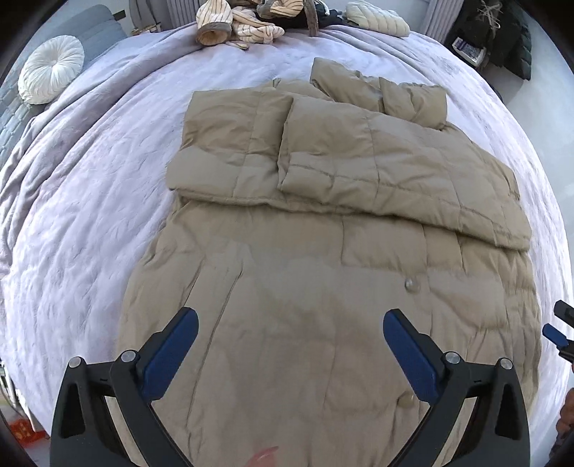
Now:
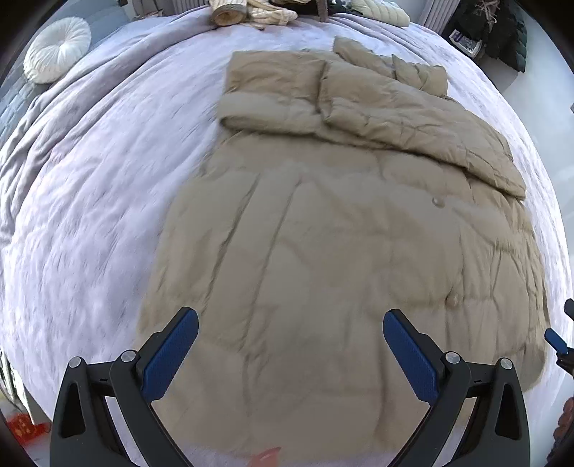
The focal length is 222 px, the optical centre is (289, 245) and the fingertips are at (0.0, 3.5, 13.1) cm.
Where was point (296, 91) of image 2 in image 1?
[253, 143]
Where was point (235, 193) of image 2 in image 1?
[177, 285]
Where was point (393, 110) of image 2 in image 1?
[370, 160]
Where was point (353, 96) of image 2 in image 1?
[319, 147]
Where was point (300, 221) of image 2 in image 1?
[235, 323]
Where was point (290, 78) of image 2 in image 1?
[248, 127]
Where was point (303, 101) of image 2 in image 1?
[260, 156]
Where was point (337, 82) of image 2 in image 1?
[300, 130]
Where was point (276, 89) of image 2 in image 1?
[230, 143]
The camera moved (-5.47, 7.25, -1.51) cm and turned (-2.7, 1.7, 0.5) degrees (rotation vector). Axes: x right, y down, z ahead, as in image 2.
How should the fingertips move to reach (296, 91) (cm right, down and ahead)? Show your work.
Same point in image 1: (253, 143)
Lens distortion: too large to triangulate
Depth ≈ 23.1 cm
Right of the camera ≈ 0.9 cm
Down from the camera ≈ -19.4 cm
From the fingertips = (right, down, depth) − fingertips = (0.9, -19.4, 23.1) − (0.0, 3.5, 13.1) = (0.9, -22.9, 10.0) cm
Would closing now pinch that exact spot? no
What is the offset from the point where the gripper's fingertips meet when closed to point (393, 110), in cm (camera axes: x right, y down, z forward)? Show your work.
Same point in image 1: (370, 160)
Lens distortion: too large to triangulate
Depth ≈ 21.8 cm
Right of the camera ≈ 13.0 cm
Down from the camera ≈ -16.9 cm
From the fingertips = (right, down, depth) − fingertips = (13.0, -16.9, 21.8) − (0.0, 3.5, 13.1) = (13.0, -20.4, 8.7) cm
Would closing now pinch that exact spot? no
